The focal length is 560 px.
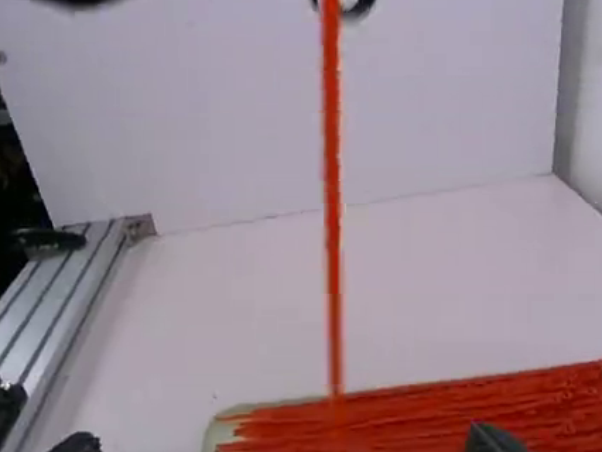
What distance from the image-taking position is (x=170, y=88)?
0.768 metres

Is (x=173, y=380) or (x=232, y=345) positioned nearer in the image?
(x=173, y=380)

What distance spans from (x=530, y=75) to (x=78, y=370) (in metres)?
0.700

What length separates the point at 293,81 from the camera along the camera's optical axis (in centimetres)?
77.2

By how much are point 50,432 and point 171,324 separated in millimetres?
179

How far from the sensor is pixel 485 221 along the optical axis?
0.754m

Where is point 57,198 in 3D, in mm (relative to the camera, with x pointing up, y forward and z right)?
(42, 834, -373)

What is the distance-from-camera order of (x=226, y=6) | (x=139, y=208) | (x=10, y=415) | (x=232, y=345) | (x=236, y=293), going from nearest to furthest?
1. (x=10, y=415)
2. (x=232, y=345)
3. (x=236, y=293)
4. (x=226, y=6)
5. (x=139, y=208)

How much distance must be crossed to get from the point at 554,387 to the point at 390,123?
45.0 cm

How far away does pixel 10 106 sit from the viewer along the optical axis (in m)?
0.769

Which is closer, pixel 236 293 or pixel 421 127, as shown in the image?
pixel 236 293

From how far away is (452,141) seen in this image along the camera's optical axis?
2.693ft

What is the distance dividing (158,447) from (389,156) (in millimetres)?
523

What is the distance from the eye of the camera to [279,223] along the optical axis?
0.837 meters

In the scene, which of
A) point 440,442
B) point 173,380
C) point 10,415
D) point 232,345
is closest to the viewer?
point 440,442

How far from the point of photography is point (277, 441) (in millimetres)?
462

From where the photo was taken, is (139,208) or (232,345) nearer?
(232,345)

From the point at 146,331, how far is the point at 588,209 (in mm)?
588

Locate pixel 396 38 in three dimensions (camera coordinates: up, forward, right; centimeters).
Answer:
(24.9, 75.6, 12.6)

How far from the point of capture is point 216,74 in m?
0.763

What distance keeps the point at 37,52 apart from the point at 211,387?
1.687 ft

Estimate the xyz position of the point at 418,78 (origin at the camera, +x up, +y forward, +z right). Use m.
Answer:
(0.202, 0.780, 0.161)

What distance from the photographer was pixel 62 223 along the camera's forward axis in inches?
33.56
